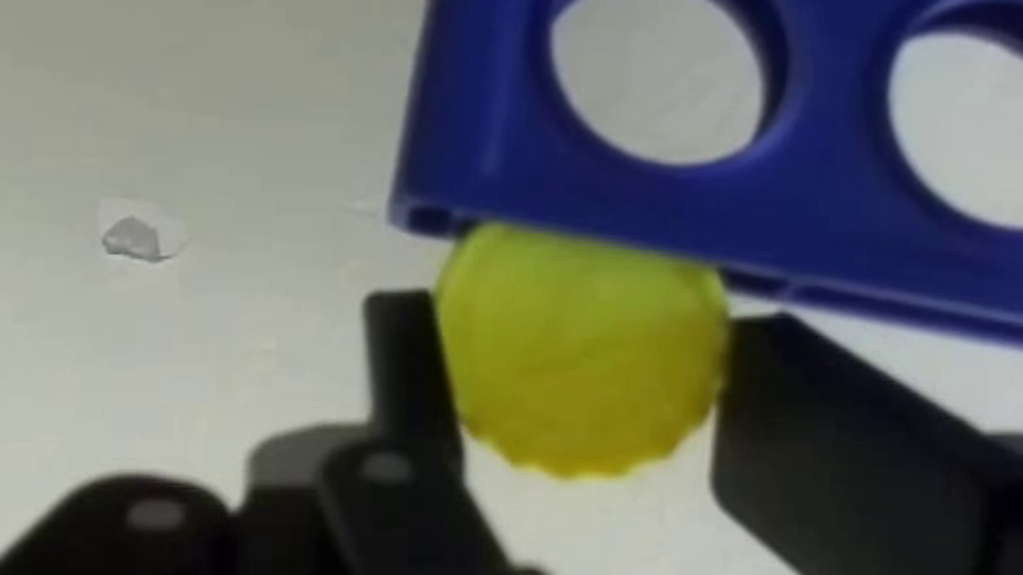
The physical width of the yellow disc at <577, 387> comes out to 3.0 cm.
